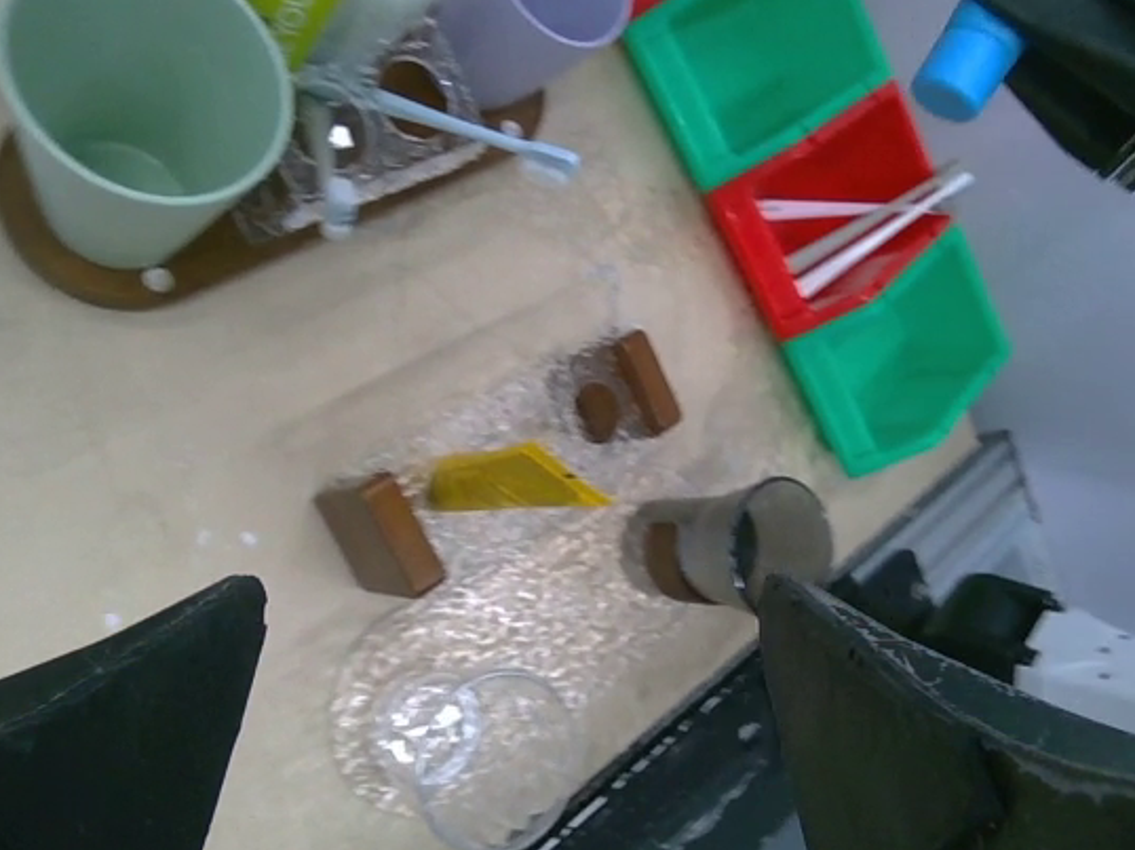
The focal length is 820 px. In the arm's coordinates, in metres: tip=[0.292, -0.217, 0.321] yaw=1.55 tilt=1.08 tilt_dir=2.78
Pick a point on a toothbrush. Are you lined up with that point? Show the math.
Toothbrush: pixel (547, 161)
Where the gripper would land if lowered straight down: (205, 582)
Gap right in the image ≈ 0.100 m
Gap up in the image ≈ 0.179 m
Image right, in the arm's axes = (cos(yaw), sin(yaw)) = (cos(1.55), sin(1.55)) = (0.021, 1.000)
Image up, in the arm's axes = (-sin(yaw), cos(yaw)) = (-1.000, 0.021)
Move = gap right * image right + gap up * image up = 0.100 * (0.021, 1.000) + 0.179 * (-1.000, 0.021) = (-0.177, 0.104) m
Target = tip + move = (0.292, -0.217) + (-0.177, 0.104) = (0.115, -0.113) m
Length of the move = sqrt((-0.177)^2 + 0.104^2) = 0.205 m
Lined up (within 0.02 m)? 0.205 >= 0.02, so no
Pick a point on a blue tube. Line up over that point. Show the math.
Blue tube: pixel (977, 47)
Where the gripper would land if lowered straight down: (205, 582)
Gap right in the image ≈ 0.199 m
Gap up in the image ≈ 0.192 m
Image right, in the arm's axes = (cos(yaw), sin(yaw)) = (cos(1.55), sin(1.55)) = (0.021, 1.000)
Image up, in the arm's axes = (-sin(yaw), cos(yaw)) = (-1.000, 0.021)
Move = gap right * image right + gap up * image up = 0.199 * (0.021, 1.000) + 0.192 * (-1.000, 0.021) = (-0.188, 0.203) m
Target = tip + move = (0.292, -0.217) + (-0.188, 0.203) = (0.104, -0.014) m
Length of the move = sqrt((-0.188)^2 + 0.203^2) = 0.277 m
Lined up to begin with (within 0.02 m)? 0.277 >= 0.02, so no
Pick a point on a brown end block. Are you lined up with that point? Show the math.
Brown end block: pixel (372, 522)
Where the gripper would land if lowered straight down: (205, 582)
Gap right in the image ≈ 0.058 m
Gap up in the image ≈ 0.028 m
Image right, in the arm's axes = (cos(yaw), sin(yaw)) = (cos(1.55), sin(1.55)) = (0.021, 1.000)
Image up, in the arm's axes = (-sin(yaw), cos(yaw)) = (-1.000, 0.021)
Move = gap right * image right + gap up * image up = 0.058 * (0.021, 1.000) + 0.028 * (-1.000, 0.021) = (-0.027, 0.059) m
Target = tip + move = (0.292, -0.217) + (-0.027, 0.059) = (0.265, -0.158) m
Length of the move = sqrt((-0.027)^2 + 0.059^2) = 0.065 m
Lined up (within 0.02 m)? 0.065 >= 0.02, so no
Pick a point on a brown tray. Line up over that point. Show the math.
Brown tray: pixel (218, 256)
Where the gripper would land if lowered straight down: (205, 582)
Gap right in the image ≈ -0.009 m
Gap up in the image ≈ 0.156 m
Image right, in the arm's axes = (cos(yaw), sin(yaw)) = (cos(1.55), sin(1.55)) = (0.021, 1.000)
Image up, in the arm's axes = (-sin(yaw), cos(yaw)) = (-1.000, 0.021)
Move = gap right * image right + gap up * image up = -0.009 * (0.021, 1.000) + 0.156 * (-1.000, 0.021) = (-0.156, -0.006) m
Target = tip + move = (0.292, -0.217) + (-0.156, -0.006) = (0.136, -0.223) m
Length of the move = sqrt((-0.156)^2 + (-0.006)^2) = 0.156 m
Lined up to begin with (within 0.02 m)? 0.156 >= 0.02, so no
